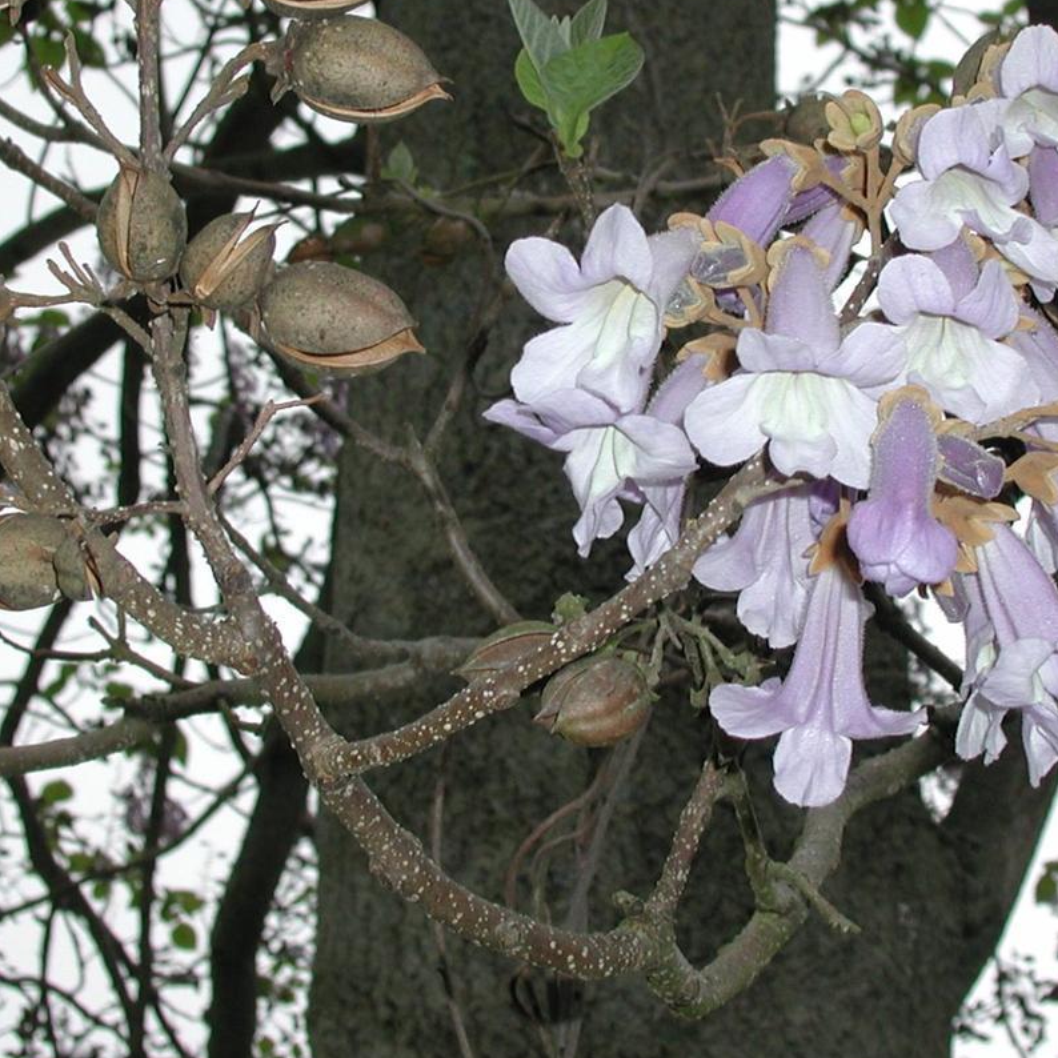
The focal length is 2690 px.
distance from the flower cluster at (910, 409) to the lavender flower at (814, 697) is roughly 10.1 cm
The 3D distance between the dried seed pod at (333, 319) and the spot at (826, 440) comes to 11.1 cm.
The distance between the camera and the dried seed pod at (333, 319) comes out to 58.2 cm.
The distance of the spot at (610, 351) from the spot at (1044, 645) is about 11.5 cm.
